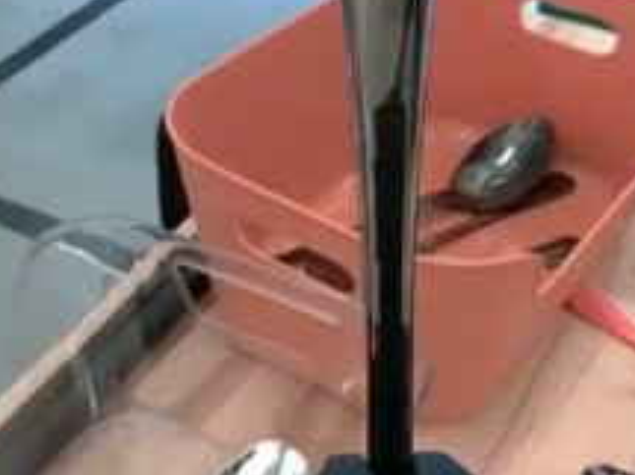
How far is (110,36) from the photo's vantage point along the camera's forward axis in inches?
96.18

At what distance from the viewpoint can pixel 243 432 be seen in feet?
1.436

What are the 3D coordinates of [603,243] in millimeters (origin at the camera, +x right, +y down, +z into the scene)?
(149, 4, 503)

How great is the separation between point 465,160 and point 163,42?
194.7 centimetres

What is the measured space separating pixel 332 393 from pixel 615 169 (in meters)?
0.243

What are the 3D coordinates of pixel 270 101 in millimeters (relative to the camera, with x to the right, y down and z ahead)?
(-25, -70, 511)

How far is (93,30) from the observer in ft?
8.054

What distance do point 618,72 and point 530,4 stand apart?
0.088 meters

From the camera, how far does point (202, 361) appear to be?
47.2 centimetres

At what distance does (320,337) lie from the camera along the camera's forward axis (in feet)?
1.403

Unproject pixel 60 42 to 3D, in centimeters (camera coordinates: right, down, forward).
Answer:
(-63.5, -47.5, 240.9)

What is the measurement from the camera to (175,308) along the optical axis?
0.493m

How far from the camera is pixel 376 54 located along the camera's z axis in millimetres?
94

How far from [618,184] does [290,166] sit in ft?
0.655

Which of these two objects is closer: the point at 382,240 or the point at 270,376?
the point at 382,240

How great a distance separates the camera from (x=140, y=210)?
6.235 feet

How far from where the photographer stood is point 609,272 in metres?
0.538

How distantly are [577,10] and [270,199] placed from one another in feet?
0.889

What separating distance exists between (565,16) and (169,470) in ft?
1.184
